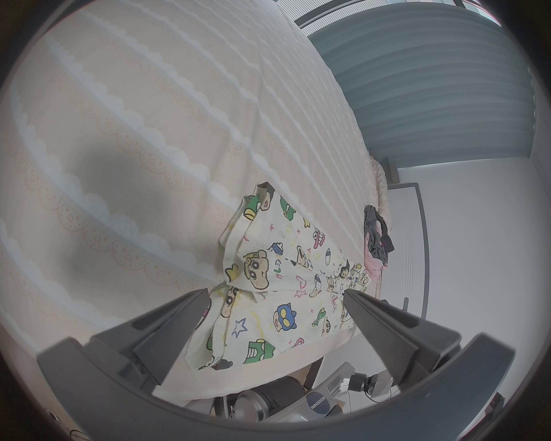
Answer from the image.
For the spot at pixel column 355, row 213 and the spot at pixel column 298, row 181, whose distance to the camera is larger? Format: JSON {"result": "spot at pixel column 355, row 213"}
Give me the depth of the spot at pixel column 222, row 124. I need it in cm. Format: JSON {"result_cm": 15.4}
Is the separation between the spot at pixel column 154, row 148 and the camera under 22 centimetres? Format: JSON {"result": true}
camera to the spot at pixel column 162, row 193 distance pls
I need it in cm. Format: JSON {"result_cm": 10.8}
